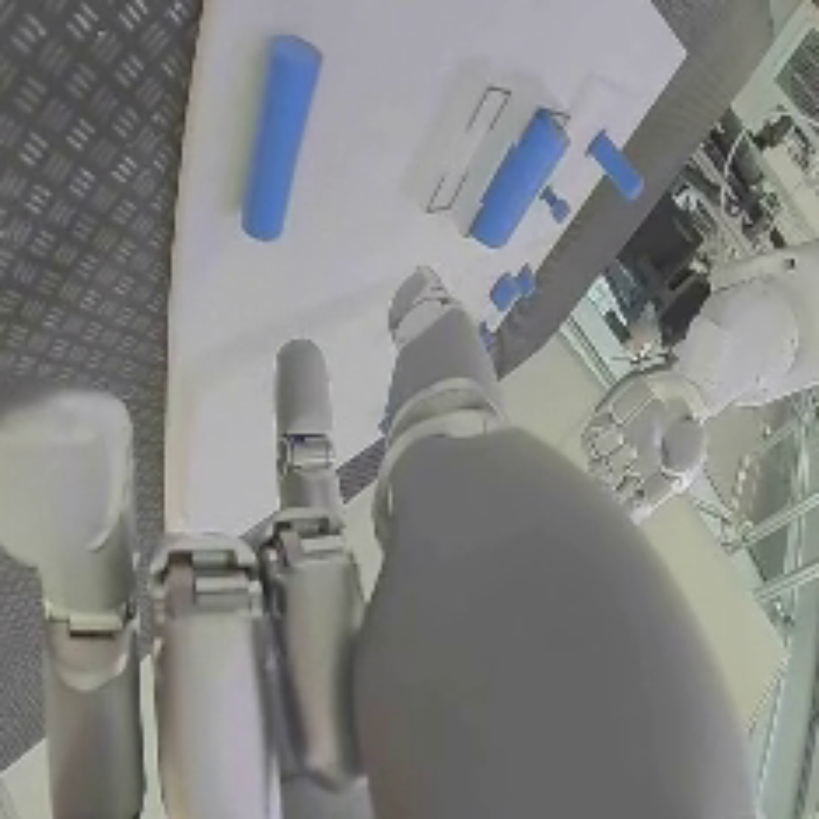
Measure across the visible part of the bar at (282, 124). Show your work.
Physical size ≈ 5.0 cm
Edges: (262, 240), (297, 40)
Size in the image = √((297 − 262)² + (240 − 40)²) = 203 px
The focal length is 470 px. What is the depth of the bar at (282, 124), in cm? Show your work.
Depth = focal length × physical size / size in the image = 470 × 5.0 / 203 = 11.6 cm
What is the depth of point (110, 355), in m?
0.15
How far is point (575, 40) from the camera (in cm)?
18.4
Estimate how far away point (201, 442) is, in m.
0.23
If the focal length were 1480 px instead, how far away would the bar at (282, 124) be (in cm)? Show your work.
Depth = focal length × physical size / size in the image = 1480 × 5.0 / 203 = 36.5 cm
